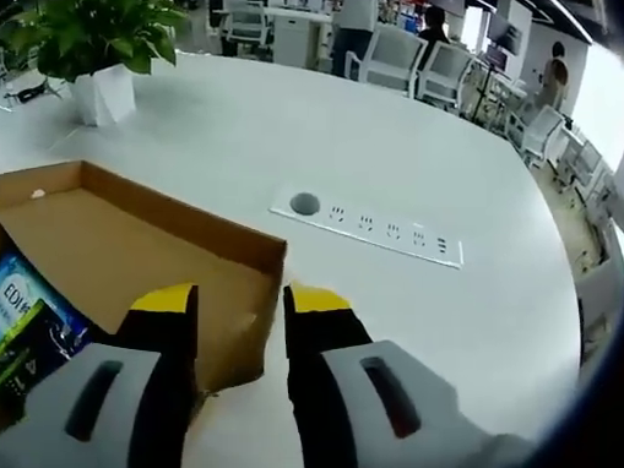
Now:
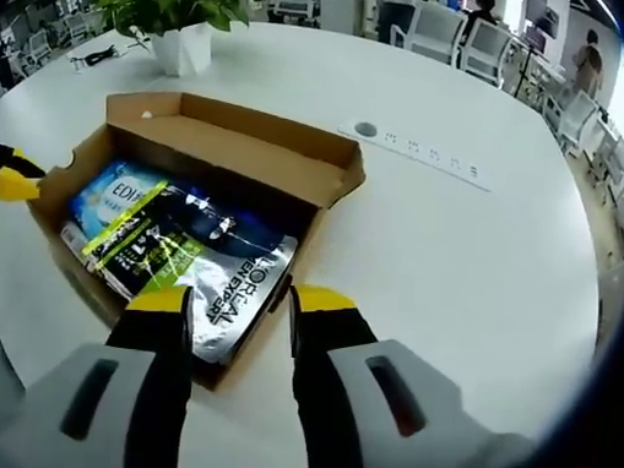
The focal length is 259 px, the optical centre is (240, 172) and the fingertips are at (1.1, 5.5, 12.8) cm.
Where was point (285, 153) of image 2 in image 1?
[195, 254]
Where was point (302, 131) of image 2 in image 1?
[217, 228]
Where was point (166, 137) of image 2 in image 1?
[53, 233]
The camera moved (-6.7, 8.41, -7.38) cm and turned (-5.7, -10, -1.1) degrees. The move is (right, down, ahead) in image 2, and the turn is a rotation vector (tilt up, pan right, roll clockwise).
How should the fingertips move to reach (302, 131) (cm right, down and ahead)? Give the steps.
In image 1: (217, 228)
Lens distortion: small
With the camera's turn undone = (217, 228) rotated by (5.7, 10, 1.1) degrees = (262, 201)
Shift in y = 201 − 131 = 70 px
Pixels from centre = 201 − 172 = 29 px
Depth = (focal length × move down − pixels from centre × move ahead) / shift = (259 × 8.41 − 29 × (-7.38)) / 70 = (2178.19 − (-214.02)) / 70 = 2392.21 / 70 = 34.2 cm
Right of the camera ≈ 8.4 cm
Down from the camera ≈ -5.6 cm
From the fingertips = (right, down, depth) − fingertips = (8.4, -5.6, 34.2) − (1.1, 5.5, 12.8) = (7.3, -11.1, 21.4) cm
Would the fingertips close on that exact spot? no
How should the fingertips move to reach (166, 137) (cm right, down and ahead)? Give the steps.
In image 1: (53, 233)
Lens distortion: too large to triangulate
Depth ≈ 30.3 cm
Right of the camera ≈ -9.0 cm
Down from the camera ≈ -4.3 cm
From the fingertips = (right, down, depth) − fingertips = (-9.0, -4.3, 30.3) − (1.1, 5.5, 12.8) = (-10.1, -9.8, 17.5) cm
Would the fingertips close on that exact spot? no
